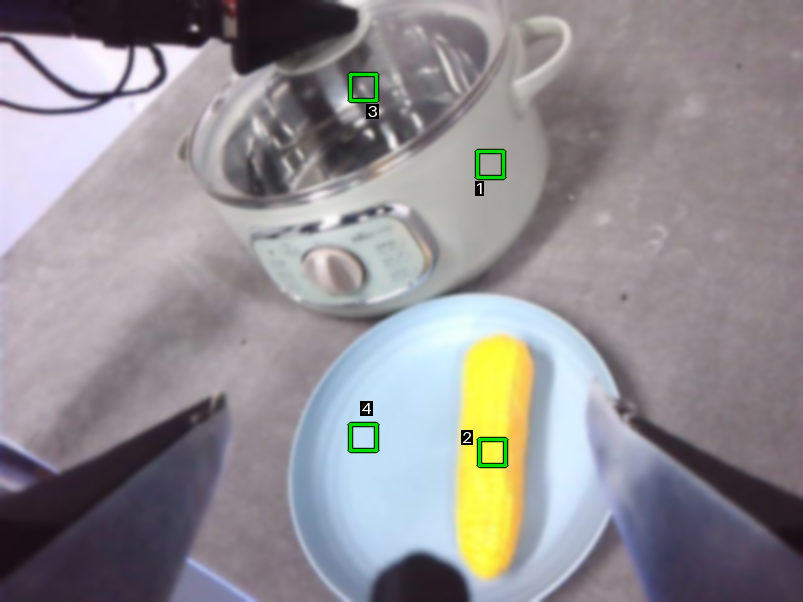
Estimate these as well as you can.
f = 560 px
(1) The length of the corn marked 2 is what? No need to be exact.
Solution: around 0.13 m
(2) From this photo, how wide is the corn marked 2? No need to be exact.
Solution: around 0.04 m
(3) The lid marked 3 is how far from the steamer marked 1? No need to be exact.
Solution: around 0.19 m
